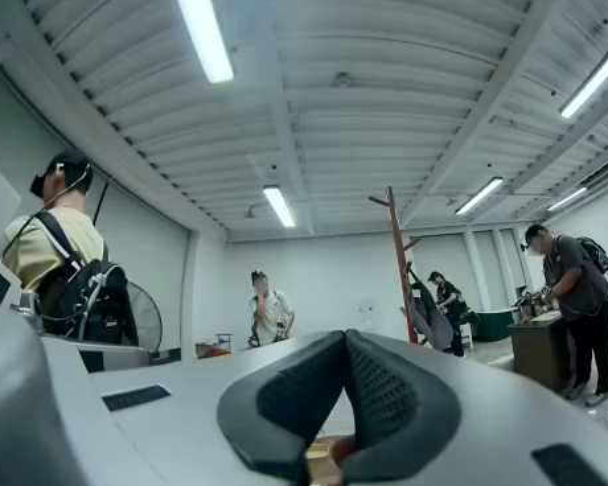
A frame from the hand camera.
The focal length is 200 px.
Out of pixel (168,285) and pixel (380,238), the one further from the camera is pixel (380,238).
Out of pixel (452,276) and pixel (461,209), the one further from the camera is pixel (452,276).
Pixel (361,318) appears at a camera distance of 4.91 m.
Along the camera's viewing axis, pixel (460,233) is 5.15 m out.
